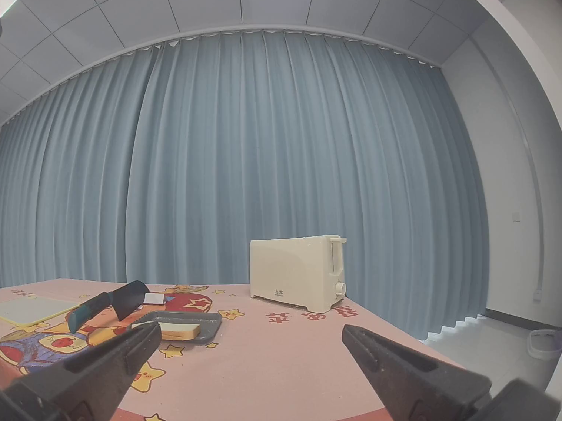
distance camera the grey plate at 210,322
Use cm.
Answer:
33.0 centimeters
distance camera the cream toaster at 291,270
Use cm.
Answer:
40.5 centimeters
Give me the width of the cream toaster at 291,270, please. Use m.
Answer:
0.143 meters
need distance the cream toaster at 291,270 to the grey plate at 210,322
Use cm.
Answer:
19.6 centimeters
